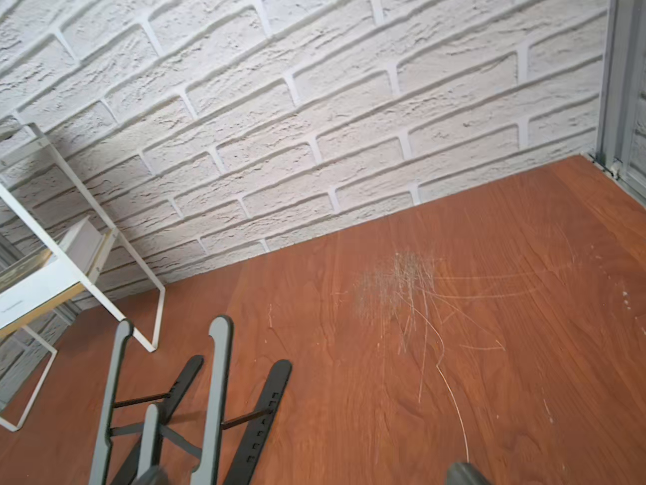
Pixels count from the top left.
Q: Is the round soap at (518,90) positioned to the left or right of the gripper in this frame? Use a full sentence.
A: I don't see the round soap anywhere in the frame.
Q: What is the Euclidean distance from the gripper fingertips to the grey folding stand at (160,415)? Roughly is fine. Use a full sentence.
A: From the end effector fingertips to the grey folding stand at (160,415) it is 342 millimetres.
